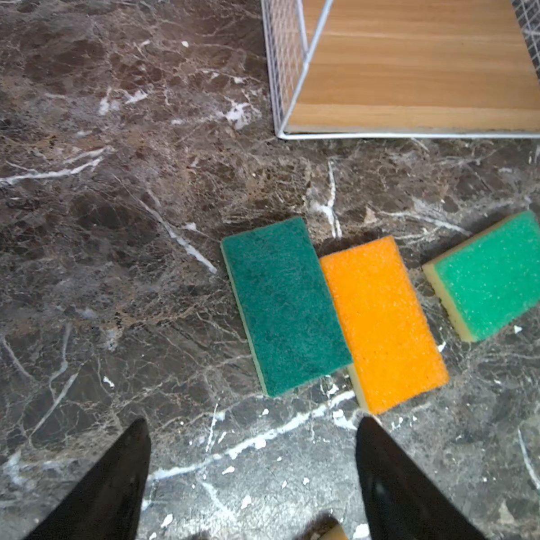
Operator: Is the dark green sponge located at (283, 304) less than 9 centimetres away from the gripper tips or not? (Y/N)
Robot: N
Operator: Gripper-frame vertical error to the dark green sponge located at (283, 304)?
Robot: down by 4.5 centimetres
